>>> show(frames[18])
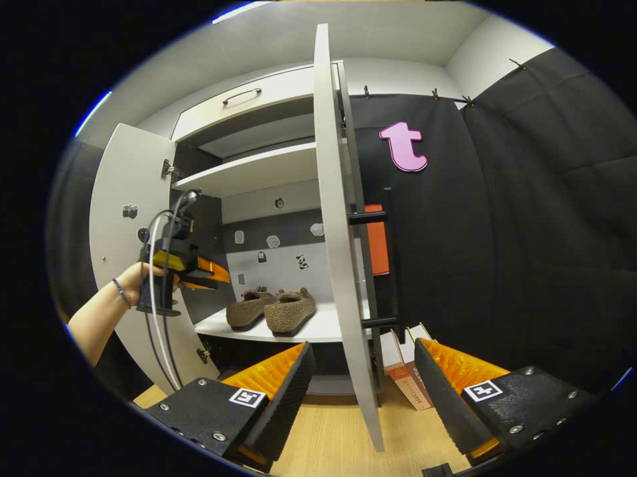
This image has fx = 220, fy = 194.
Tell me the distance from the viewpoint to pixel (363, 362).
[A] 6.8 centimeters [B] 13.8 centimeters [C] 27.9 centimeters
[B] 13.8 centimeters
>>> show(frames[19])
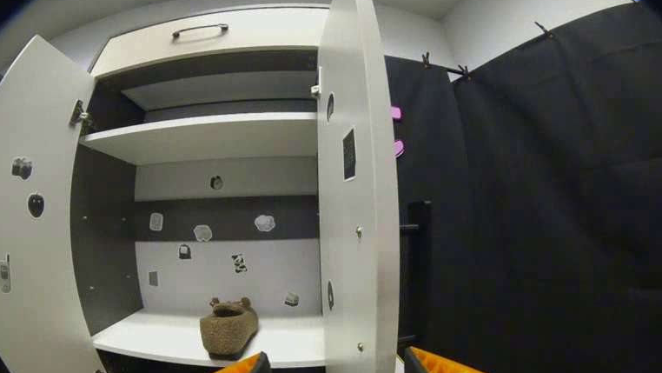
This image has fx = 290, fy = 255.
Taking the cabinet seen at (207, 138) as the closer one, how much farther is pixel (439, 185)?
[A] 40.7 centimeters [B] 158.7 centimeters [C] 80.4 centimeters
[A] 40.7 centimeters
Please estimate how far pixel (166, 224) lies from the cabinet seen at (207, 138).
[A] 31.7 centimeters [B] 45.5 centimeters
[A] 31.7 centimeters
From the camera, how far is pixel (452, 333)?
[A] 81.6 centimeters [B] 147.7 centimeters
[A] 81.6 centimeters
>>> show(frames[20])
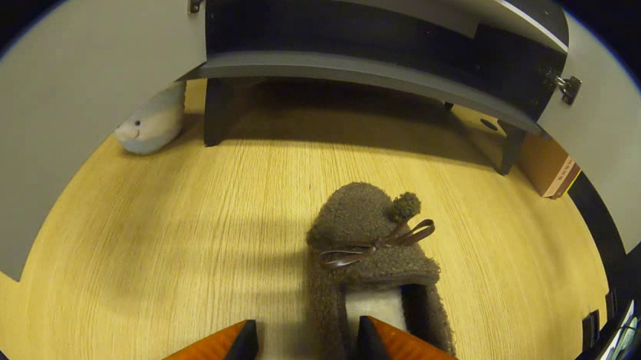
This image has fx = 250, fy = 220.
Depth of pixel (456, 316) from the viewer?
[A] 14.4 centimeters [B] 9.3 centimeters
[A] 14.4 centimeters
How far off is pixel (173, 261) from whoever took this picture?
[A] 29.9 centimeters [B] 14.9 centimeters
[B] 14.9 centimeters
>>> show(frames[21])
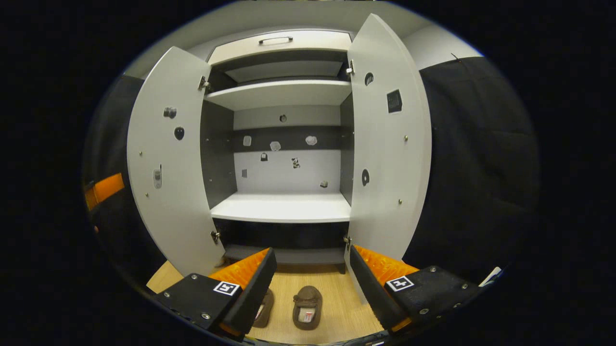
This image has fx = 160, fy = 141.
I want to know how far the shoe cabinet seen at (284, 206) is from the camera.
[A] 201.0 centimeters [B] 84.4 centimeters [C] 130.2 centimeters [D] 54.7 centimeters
[D] 54.7 centimeters
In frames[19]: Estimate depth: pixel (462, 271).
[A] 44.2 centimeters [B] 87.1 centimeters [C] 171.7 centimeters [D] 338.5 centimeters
[B] 87.1 centimeters
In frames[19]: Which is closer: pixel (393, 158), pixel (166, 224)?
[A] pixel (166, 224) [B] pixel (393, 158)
[B] pixel (393, 158)
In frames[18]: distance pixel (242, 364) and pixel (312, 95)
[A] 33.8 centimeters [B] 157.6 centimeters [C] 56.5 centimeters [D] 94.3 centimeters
[D] 94.3 centimeters
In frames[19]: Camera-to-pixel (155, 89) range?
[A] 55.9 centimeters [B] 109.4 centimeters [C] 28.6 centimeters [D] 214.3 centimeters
[A] 55.9 centimeters
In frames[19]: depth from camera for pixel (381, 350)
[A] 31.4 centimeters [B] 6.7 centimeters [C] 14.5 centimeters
[C] 14.5 centimeters
